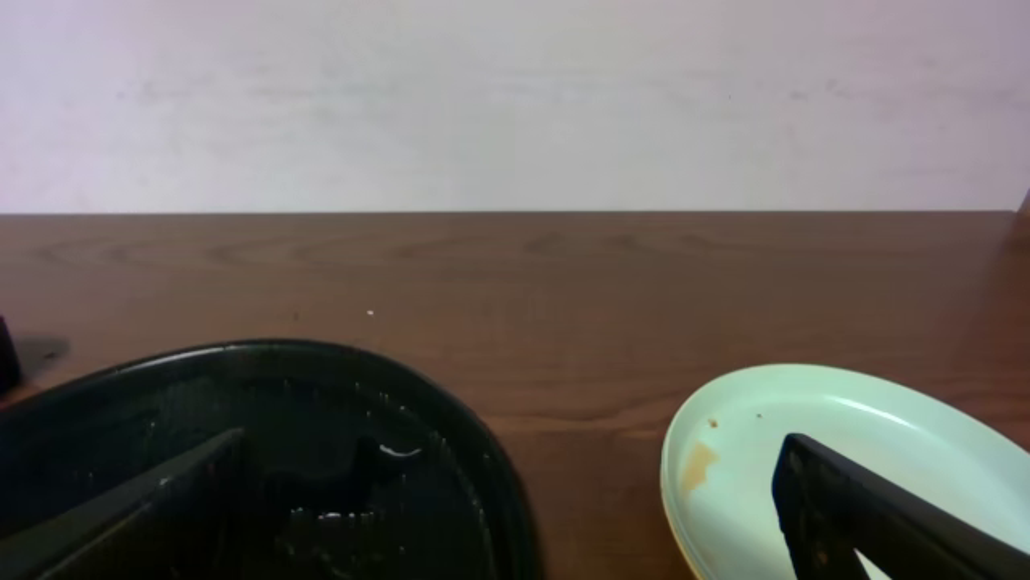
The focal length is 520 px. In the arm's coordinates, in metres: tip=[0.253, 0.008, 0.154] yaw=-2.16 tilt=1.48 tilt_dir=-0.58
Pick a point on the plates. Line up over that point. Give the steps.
Plates: at (515, 532)
Spot straight below the gripper: below the picture
Error right in the picture ≈ -0.008 m
Error up in the picture ≈ 0.096 m
Picture right, in the arm's axes = (cos(yaw), sin(yaw)) = (cos(-2.16), sin(-2.16)) = (-0.556, -0.831)
Picture up, in the arm's axes = (-sin(yaw), cos(yaw)) = (0.831, -0.556)
Move = error right · picture right + error up · picture up = -0.008 · (-0.556, -0.831) + 0.096 · (0.831, -0.556) = (0.084, -0.047) m
Target = tip + move = (0.253, 0.008) + (0.084, -0.047) = (0.337, -0.039) m
Length of the move = √(0.084² + (-0.047)²) = 0.096 m
Lined up before moving (within 0.02 m)? 0.096 ≥ 0.02, so no
